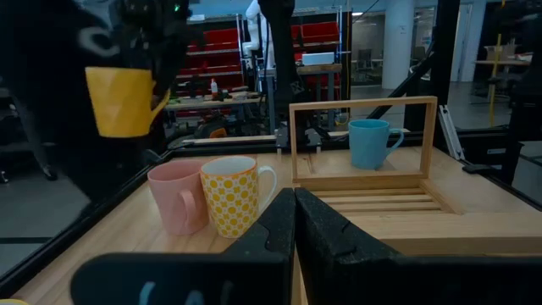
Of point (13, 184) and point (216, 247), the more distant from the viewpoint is point (13, 184).
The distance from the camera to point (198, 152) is 81.3 centimeters.
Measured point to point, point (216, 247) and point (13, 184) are 422.9 centimeters apart.
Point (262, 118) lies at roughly 319.2 centimeters from the camera.
